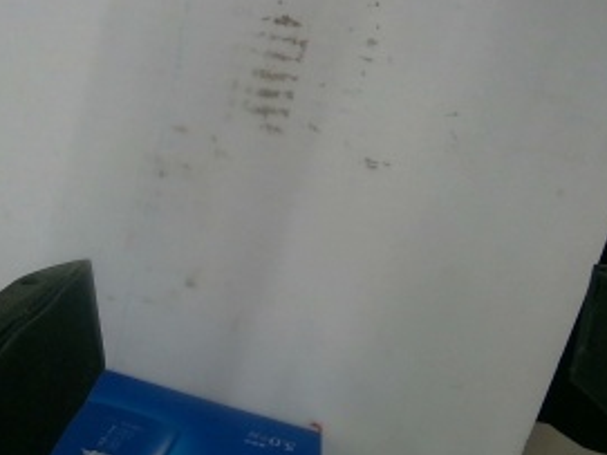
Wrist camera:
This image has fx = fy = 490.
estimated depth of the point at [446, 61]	0.310 metres
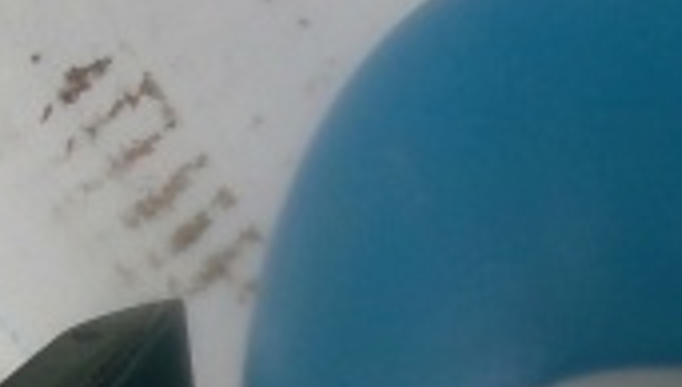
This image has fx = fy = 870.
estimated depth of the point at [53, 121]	0.233 metres
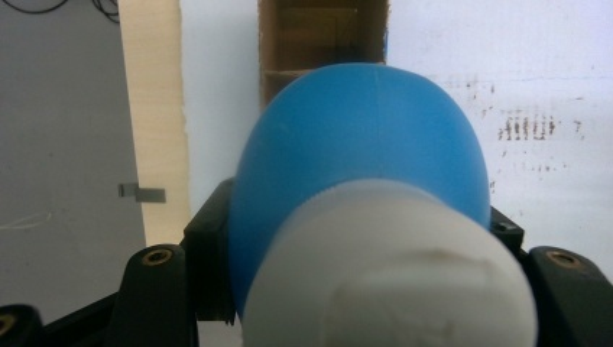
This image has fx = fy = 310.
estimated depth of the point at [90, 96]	1.067 metres
